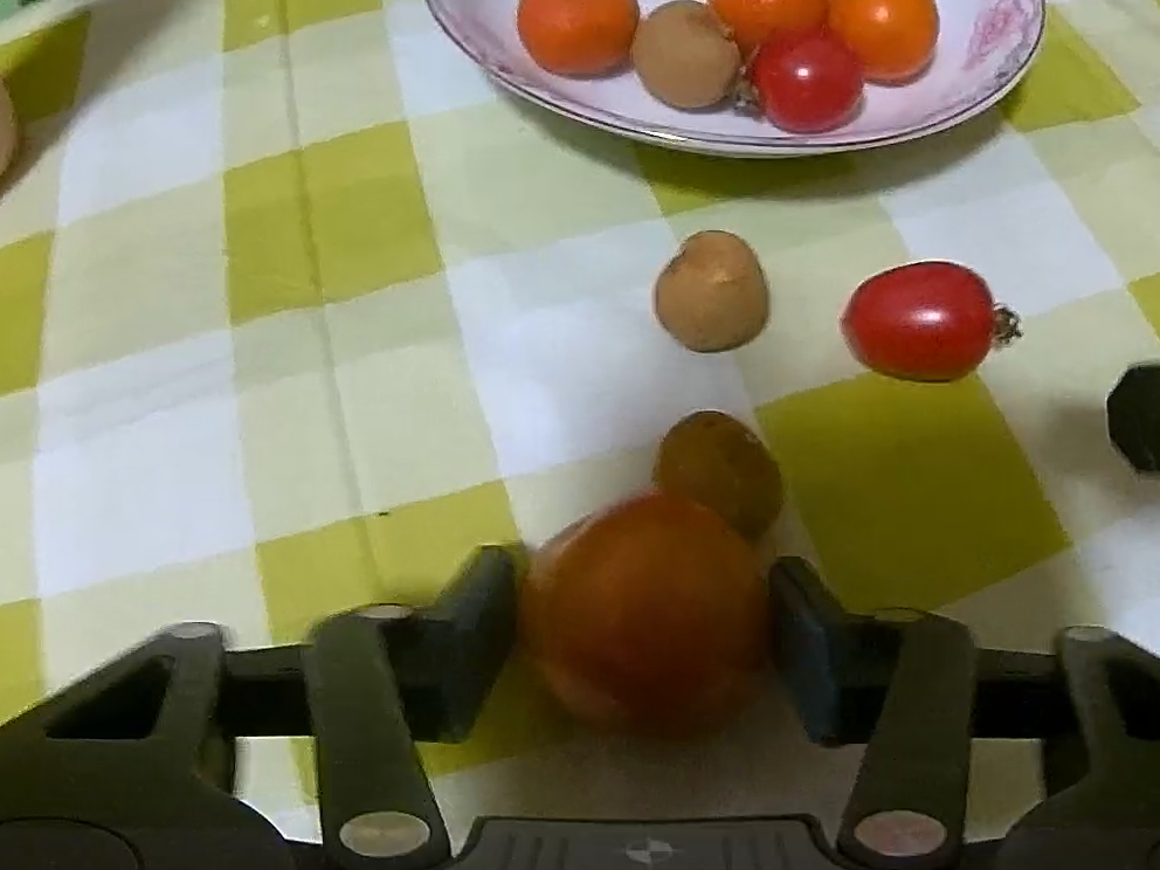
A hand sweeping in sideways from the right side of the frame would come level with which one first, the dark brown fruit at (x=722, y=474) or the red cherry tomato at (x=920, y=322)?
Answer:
the red cherry tomato
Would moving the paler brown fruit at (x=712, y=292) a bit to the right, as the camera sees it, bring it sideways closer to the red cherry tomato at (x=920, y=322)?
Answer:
yes
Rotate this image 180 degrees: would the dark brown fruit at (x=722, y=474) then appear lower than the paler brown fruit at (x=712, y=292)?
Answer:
no
